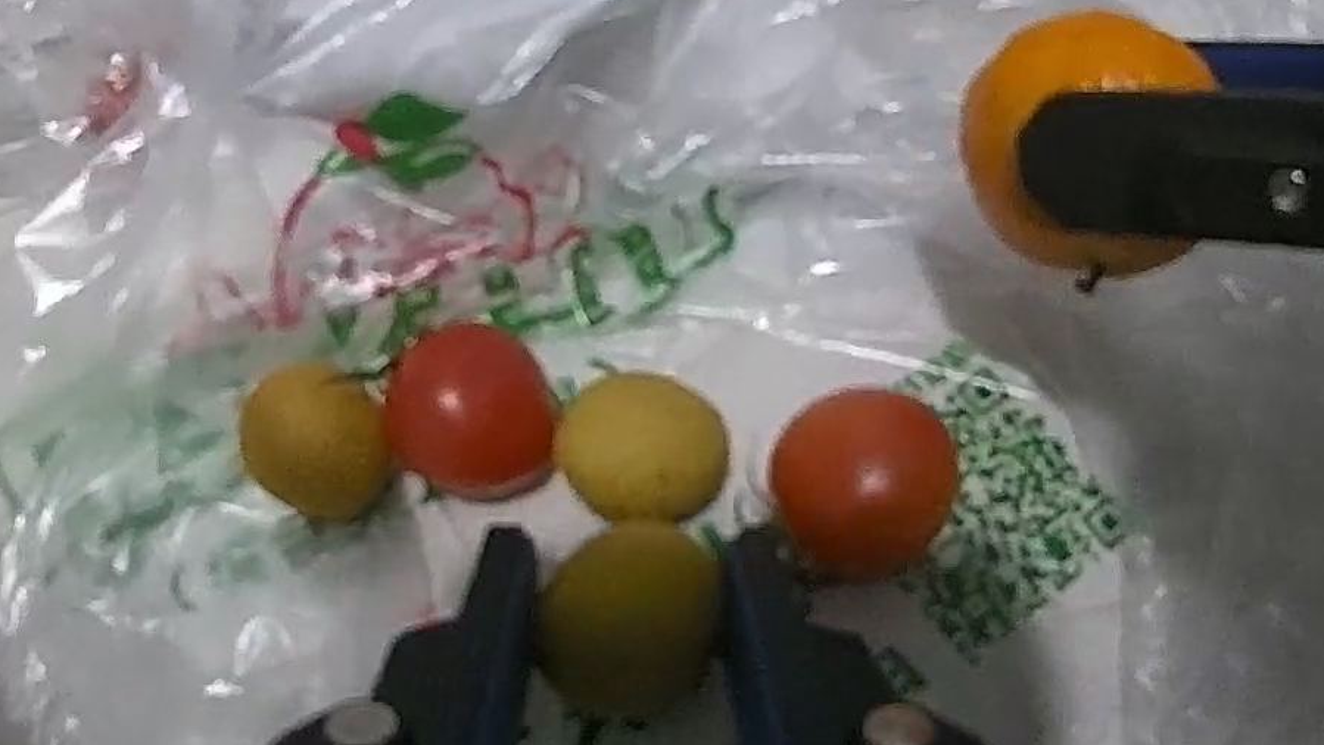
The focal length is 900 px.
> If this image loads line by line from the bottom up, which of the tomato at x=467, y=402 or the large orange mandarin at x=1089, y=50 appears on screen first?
the tomato
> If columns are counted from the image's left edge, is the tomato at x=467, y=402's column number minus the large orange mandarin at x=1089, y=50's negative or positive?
negative
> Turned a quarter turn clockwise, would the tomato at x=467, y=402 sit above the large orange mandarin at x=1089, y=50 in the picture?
yes
